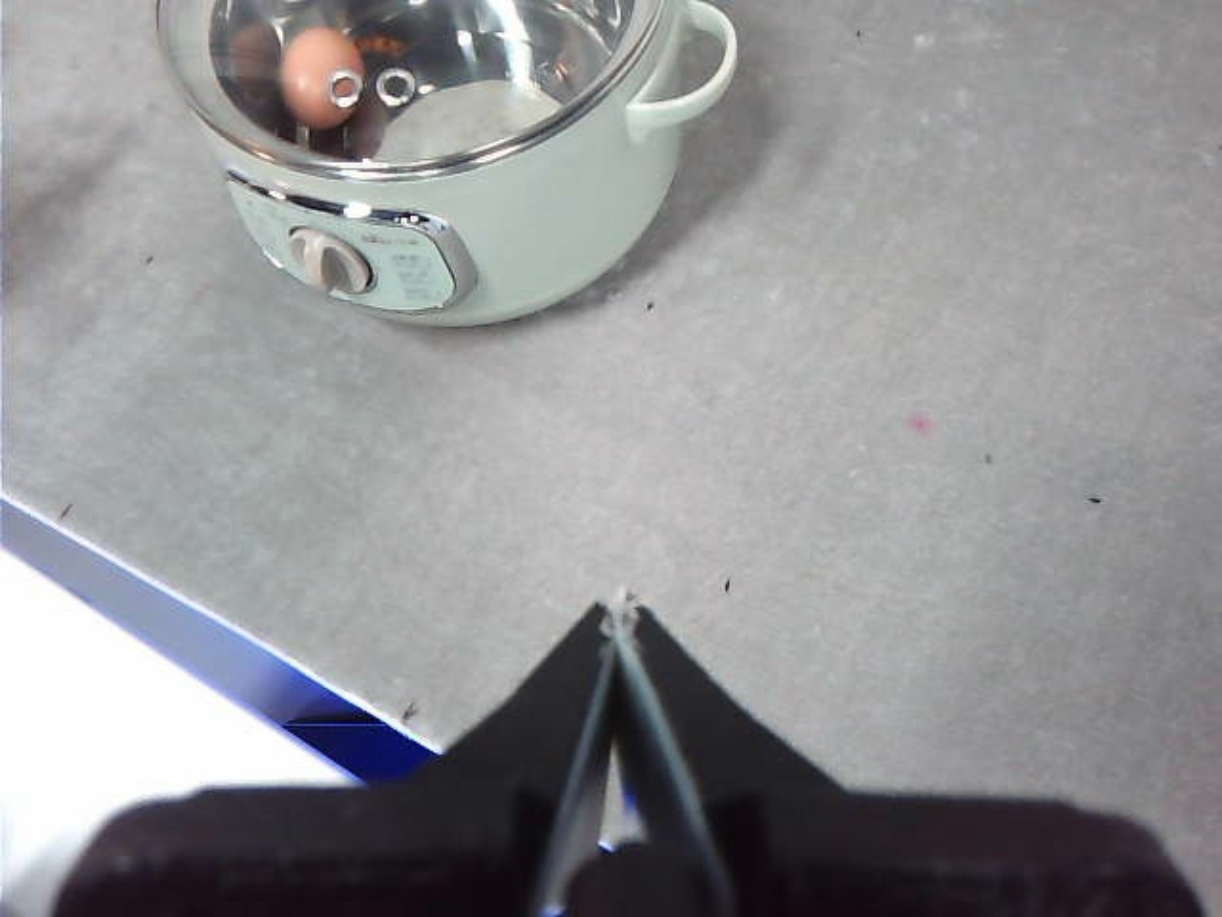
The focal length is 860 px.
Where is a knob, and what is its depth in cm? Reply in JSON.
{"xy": [337, 268], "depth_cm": 40.1}
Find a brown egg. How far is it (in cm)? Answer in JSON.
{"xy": [316, 62], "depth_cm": 44.5}
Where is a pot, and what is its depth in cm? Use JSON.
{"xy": [440, 161], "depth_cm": 35.6}
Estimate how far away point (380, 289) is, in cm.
41.4
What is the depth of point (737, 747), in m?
0.087
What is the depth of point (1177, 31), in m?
0.531
